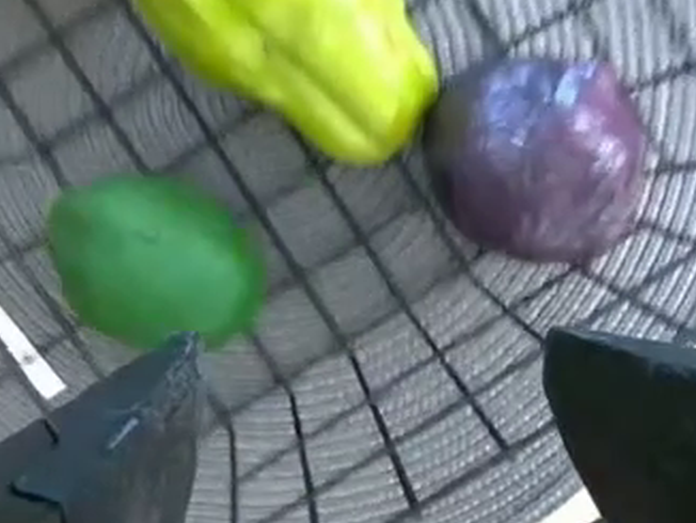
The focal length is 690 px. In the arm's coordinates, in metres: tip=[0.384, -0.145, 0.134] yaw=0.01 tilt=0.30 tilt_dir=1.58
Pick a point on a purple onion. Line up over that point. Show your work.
Purple onion: at (543, 152)
Where the gripper would land: (343, 265)
Gap right in the picture: about 0.054 m
Gap up in the picture: about 0.037 m
Picture right, in the arm's axes = (cos(yaw), sin(yaw)) = (cos(0.01), sin(0.01)) = (1.000, 0.010)
Picture up, in the arm's axes = (-sin(yaw), cos(yaw)) = (-0.010, 1.000)
Move = gap right * picture right + gap up * picture up = 0.054 * (1.000, 0.010) + 0.037 * (-0.010, 1.000) = (0.054, 0.038) m
Target = tip + move = (0.384, -0.145) + (0.054, 0.038) = (0.438, -0.107) m
Distance to move = sqrt(0.054^2 + 0.038^2) = 0.066 m
Lined up before moving (within 0.02 m)? 0.066 >= 0.02, so no
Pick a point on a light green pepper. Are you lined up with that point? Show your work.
Light green pepper: at (282, 1)
Where the gripper would land: (343, 265)
Gap right in the picture: about -0.019 m
Gap up in the picture: about 0.077 m
Picture right, in the arm's axes = (cos(yaw), sin(yaw)) = (cos(0.01), sin(0.01)) = (1.000, 0.010)
Picture up, in the arm's axes = (-sin(yaw), cos(yaw)) = (-0.010, 1.000)
Move = gap right * picture right + gap up * picture up = -0.019 * (1.000, 0.010) + 0.077 * (-0.010, 1.000) = (-0.020, 0.077) m
Target = tip + move = (0.384, -0.145) + (-0.020, 0.077) = (0.364, -0.068) m
Distance to move = sqrt((-0.020)^2 + 0.077^2) = 0.080 m
Lined up (within 0.02 m)? 0.080 >= 0.02, so no
